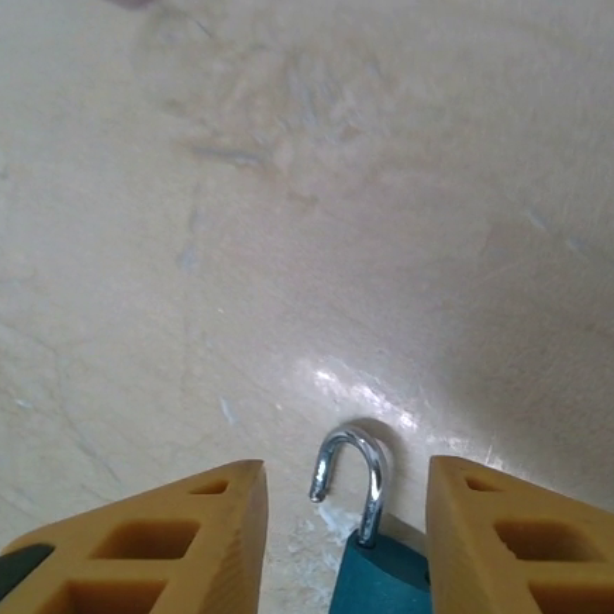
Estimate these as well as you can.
Going by the picture from the wrist, should the gripper shift up or shift down to point at the blue padlock located at (383,575)? Return JSON.
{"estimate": "down"}
Approach-axis distance from fingertips to the blue padlock located at (383,575), please. Report lengths in cm. Return JSON.
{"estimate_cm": 1.1}
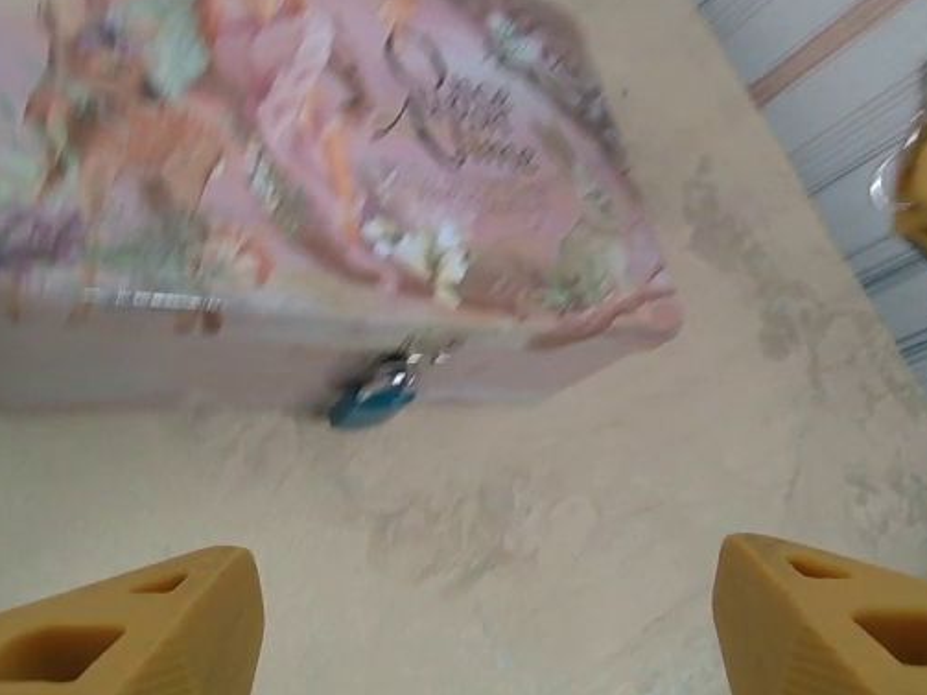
Approach-axis distance from fingertips to the small blue padlock located at (376,393), please. Report lengths in cm. Return JSON.
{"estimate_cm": 13.8}
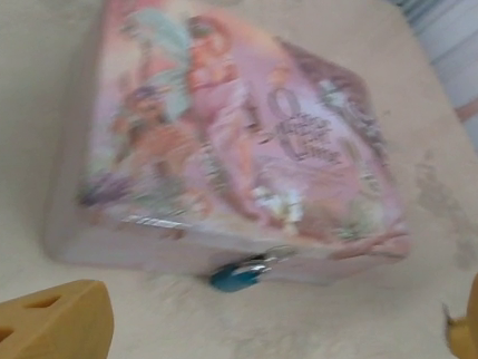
Approach-axis distance from fingertips to the padlock located at (236,274), please. Report lengths in cm. Return JSON.
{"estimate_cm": 14.8}
